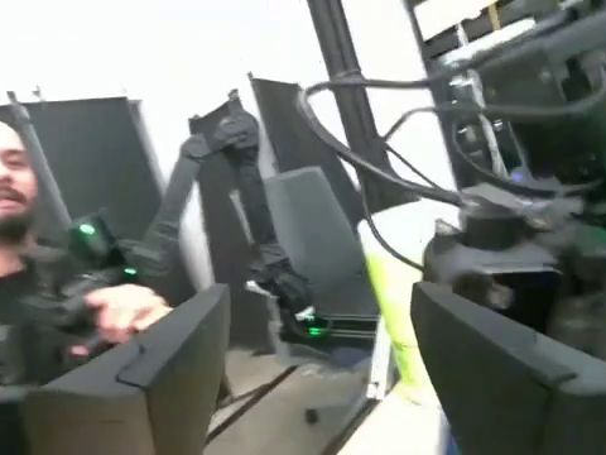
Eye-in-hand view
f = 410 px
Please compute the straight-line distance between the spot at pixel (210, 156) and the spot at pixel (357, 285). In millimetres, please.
1217 mm
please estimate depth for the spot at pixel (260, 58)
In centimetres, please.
247.2 cm
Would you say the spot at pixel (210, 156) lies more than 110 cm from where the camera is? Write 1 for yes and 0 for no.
0
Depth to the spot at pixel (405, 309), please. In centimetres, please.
44.4 cm
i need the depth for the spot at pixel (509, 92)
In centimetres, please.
18.8 cm
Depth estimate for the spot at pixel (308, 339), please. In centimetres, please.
72.7 cm
